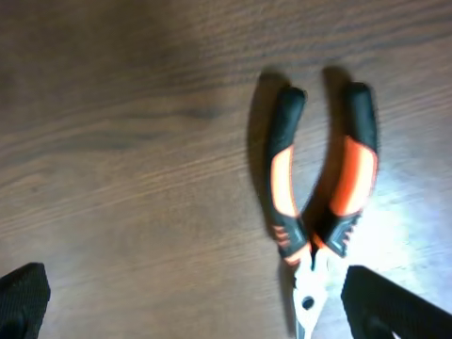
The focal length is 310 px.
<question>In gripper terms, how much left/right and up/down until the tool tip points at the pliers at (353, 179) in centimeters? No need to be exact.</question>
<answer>The offset is 8 centimetres to the right and 1 centimetre up.</answer>
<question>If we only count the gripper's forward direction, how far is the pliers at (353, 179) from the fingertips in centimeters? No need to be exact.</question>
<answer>It's 6 centimetres.</answer>
